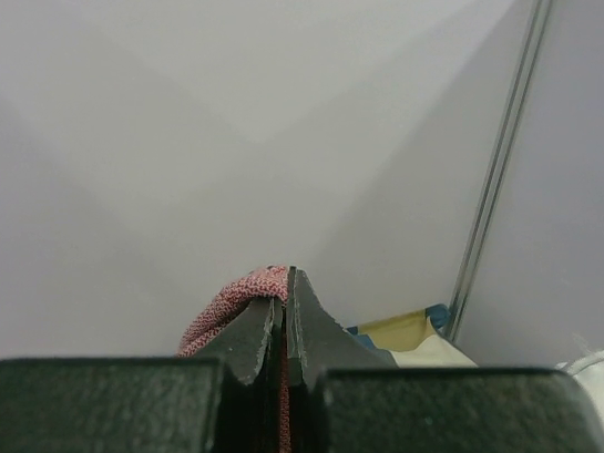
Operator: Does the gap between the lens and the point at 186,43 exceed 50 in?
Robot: nope
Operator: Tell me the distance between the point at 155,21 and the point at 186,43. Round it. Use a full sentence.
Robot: Between the point at 155,21 and the point at 186,43, the distance is 2 in.
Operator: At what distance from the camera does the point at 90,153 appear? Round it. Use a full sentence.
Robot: The camera is separated from the point at 90,153 by 26 in.
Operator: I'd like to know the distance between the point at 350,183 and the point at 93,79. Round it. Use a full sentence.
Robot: The point at 350,183 and the point at 93,79 sit about 19 in from each other.
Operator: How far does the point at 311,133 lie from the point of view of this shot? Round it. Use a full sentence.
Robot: From the lens, the point at 311,133 is about 31 in away.
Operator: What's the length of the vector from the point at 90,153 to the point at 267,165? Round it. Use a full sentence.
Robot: As the crow flies, the point at 90,153 to the point at 267,165 is 11 in.
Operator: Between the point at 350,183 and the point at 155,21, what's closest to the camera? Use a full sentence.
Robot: Of the point at 350,183 and the point at 155,21, the one in front from the camera's view is the point at 155,21.
